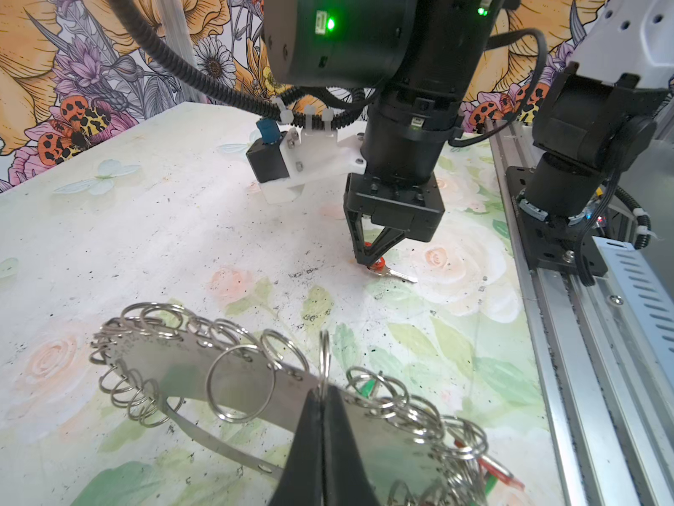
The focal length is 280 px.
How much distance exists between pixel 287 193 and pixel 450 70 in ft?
0.438

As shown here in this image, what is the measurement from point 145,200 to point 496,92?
2.152ft

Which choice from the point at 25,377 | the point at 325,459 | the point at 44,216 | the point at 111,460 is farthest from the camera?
the point at 44,216

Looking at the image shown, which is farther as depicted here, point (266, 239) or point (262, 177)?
point (266, 239)

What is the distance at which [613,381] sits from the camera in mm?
235

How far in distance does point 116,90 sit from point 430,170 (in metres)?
0.693

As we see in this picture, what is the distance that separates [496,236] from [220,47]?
721 mm

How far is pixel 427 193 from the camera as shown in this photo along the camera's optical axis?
208 mm

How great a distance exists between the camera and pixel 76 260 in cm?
30.8

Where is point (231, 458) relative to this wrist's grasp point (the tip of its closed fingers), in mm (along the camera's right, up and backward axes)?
(-64, -78, -92)

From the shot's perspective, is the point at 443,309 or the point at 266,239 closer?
the point at 443,309

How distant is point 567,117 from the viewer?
0.919ft

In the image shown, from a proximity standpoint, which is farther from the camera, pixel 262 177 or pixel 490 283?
pixel 490 283

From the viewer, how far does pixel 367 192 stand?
0.645 ft

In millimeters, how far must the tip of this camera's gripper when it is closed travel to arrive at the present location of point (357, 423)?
43

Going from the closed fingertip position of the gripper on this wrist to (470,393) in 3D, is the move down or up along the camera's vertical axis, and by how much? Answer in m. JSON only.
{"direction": "down", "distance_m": 0.051}

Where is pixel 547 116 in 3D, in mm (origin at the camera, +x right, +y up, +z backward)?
(213, 130, -294)

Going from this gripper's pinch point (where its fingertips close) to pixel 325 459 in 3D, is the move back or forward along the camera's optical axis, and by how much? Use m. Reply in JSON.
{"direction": "back", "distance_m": 0.026}

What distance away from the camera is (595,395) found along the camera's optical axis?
8.95 inches

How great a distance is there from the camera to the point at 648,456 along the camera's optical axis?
0.200 meters

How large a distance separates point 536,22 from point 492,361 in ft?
1.855

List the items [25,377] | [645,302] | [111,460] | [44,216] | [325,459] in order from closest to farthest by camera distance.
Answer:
1. [325,459]
2. [111,460]
3. [25,377]
4. [645,302]
5. [44,216]

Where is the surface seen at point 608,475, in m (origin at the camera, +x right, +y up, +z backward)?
(0.171, -0.131, -0.193)

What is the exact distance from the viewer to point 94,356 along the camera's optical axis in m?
0.232

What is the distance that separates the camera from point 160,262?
30.7 centimetres

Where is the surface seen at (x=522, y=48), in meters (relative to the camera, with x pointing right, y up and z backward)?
(0.336, 0.347, -0.519)

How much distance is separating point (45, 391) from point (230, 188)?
0.285 metres
